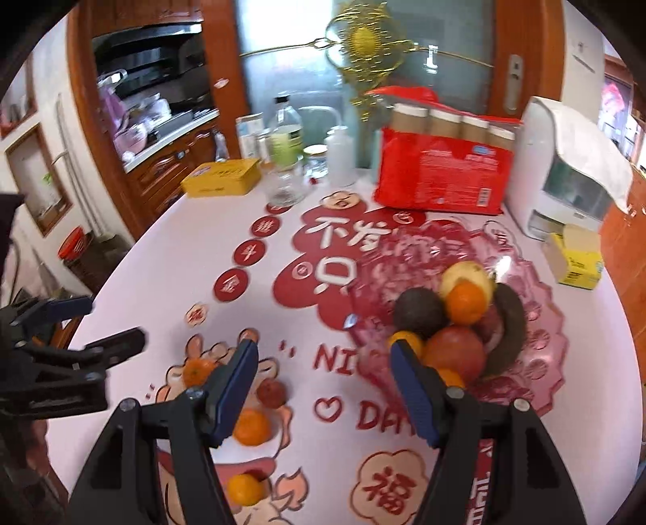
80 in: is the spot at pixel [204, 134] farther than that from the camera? nope
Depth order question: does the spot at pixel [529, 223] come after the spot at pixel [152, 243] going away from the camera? nope
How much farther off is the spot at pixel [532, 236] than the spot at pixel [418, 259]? Estimated 2.9 in.
